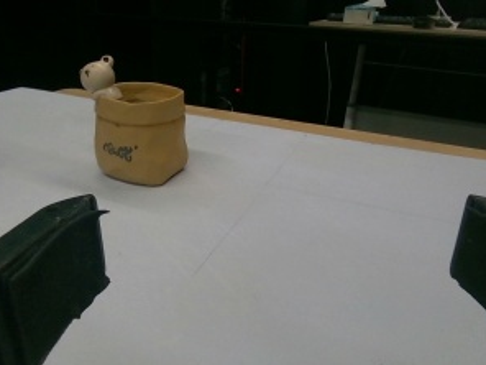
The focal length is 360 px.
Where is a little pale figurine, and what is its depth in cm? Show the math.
Position in the image: (96, 74)
Endpoints: (94, 61), (102, 95)
Apparent size = sqrt((102 - 94)**2 + (95 - 61)**2) = 35 px
Physical size ~ 2.7 cm
Depth = focal length * physical size / apparent size = 360 * 2.7 / 35 = 27.8 cm
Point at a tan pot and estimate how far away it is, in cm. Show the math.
Position in the image: (140, 120)
Endpoints: (96, 133), (183, 133)
Apparent size = 183 - 96 = 87 px
Physical size ~ 7.6 cm
Depth = focal length * physical size / apparent size = 360 * 7.6 / 87 = 31.4 cm
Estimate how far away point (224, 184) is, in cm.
33.0
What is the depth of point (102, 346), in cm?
18.0
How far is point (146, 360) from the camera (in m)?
0.173
